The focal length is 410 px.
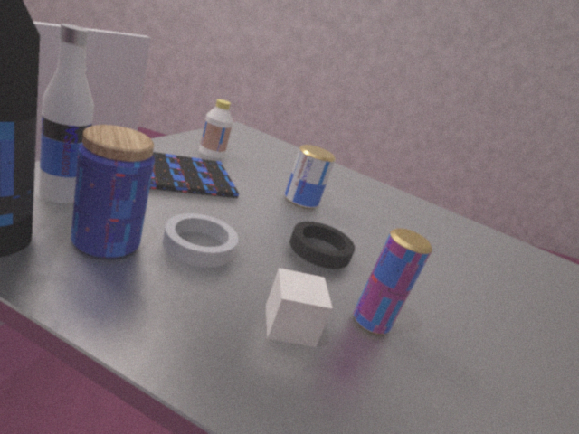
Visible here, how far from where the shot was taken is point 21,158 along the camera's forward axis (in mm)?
422

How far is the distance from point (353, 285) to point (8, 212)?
447 millimetres

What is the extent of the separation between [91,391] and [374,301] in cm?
97.1

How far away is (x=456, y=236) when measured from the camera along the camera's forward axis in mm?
942

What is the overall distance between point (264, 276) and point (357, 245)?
23.7 centimetres

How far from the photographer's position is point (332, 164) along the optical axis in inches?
31.36

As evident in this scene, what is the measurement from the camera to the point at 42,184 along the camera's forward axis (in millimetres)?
573

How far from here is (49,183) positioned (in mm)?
567

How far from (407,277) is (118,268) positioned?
34.5 centimetres

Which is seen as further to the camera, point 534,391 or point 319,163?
point 319,163

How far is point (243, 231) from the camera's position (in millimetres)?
668

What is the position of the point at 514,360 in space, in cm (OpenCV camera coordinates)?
(31.2, 19.9, 57.4)

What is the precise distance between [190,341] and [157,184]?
13.73 inches

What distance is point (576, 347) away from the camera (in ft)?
2.158

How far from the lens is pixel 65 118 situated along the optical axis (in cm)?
53.0

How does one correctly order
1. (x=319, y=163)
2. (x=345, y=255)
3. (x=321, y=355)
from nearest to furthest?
(x=321, y=355), (x=345, y=255), (x=319, y=163)

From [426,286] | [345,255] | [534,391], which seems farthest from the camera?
[426,286]

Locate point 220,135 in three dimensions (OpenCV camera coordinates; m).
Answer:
(-0.151, -0.179, 0.902)

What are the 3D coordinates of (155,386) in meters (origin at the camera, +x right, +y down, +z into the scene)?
(-0.120, 0.151, 0.369)

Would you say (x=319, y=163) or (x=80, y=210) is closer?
(x=80, y=210)

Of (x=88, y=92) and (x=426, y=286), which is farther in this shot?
(x=426, y=286)

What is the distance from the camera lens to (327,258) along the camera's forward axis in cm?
63.4

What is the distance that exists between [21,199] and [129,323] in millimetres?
178
